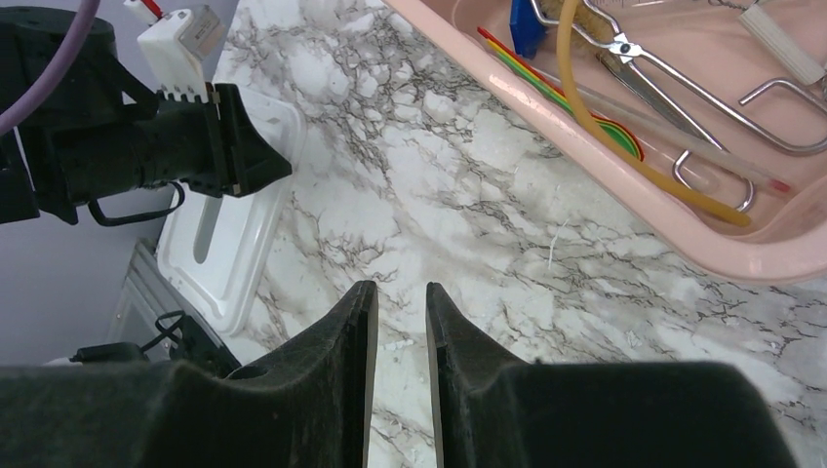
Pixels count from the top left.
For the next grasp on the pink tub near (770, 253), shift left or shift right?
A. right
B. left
A. right
